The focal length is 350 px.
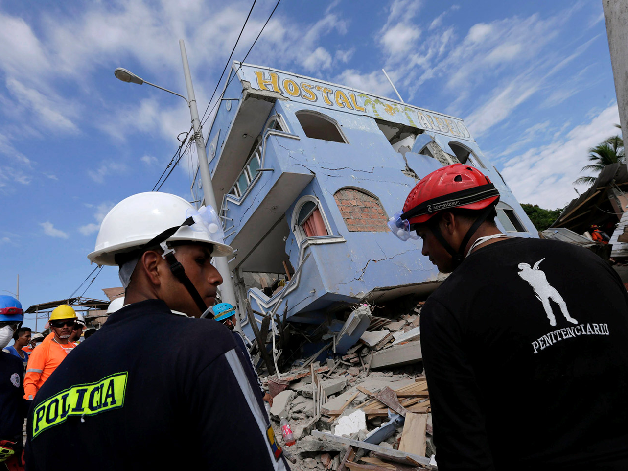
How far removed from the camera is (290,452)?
201 inches

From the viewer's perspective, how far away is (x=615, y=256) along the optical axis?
422cm

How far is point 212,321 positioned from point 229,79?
39.4 ft

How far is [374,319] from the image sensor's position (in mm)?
9443

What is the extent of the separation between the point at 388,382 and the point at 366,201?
5629 millimetres

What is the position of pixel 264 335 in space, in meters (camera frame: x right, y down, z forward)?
(-1.38, 2.80, 9.89)

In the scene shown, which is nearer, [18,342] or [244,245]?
[18,342]

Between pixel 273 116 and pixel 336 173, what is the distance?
2813 mm

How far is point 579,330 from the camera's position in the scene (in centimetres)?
134

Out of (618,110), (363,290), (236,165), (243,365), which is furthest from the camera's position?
(236,165)

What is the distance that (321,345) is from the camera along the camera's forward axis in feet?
32.1

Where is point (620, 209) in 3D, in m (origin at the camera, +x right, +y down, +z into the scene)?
(13.22, -1.12, 15.01)

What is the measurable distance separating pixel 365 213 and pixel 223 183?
21.9 feet

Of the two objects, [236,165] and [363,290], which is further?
[236,165]

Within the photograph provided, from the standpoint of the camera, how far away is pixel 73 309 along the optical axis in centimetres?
559

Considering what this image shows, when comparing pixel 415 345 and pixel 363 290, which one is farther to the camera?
pixel 363 290

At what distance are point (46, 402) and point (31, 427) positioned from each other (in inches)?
4.7

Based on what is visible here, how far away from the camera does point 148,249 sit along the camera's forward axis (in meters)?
1.52

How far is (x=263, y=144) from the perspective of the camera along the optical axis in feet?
34.4

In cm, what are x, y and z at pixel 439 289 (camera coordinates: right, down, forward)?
(57, 24, 159)

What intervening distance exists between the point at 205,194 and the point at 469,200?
737cm

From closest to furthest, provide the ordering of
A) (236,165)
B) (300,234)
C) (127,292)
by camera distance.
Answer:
(127,292)
(300,234)
(236,165)

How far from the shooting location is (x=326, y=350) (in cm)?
946
